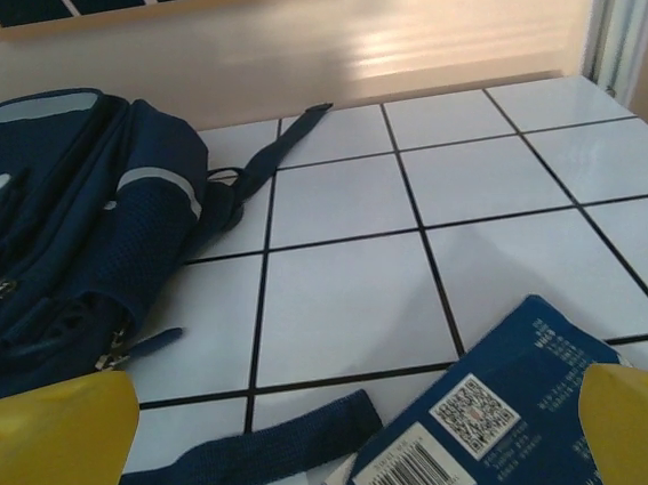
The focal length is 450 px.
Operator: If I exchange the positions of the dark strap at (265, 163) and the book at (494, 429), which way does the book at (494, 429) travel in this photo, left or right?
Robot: Left
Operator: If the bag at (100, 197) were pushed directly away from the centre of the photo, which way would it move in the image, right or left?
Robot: Left
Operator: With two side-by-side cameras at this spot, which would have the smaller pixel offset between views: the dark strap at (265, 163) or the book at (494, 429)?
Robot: The dark strap
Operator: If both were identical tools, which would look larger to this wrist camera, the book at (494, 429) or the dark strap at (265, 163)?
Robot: The book
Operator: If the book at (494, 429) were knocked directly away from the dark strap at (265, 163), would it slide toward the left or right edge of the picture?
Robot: Right
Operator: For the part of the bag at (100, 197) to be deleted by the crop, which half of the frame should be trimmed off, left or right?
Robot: Left
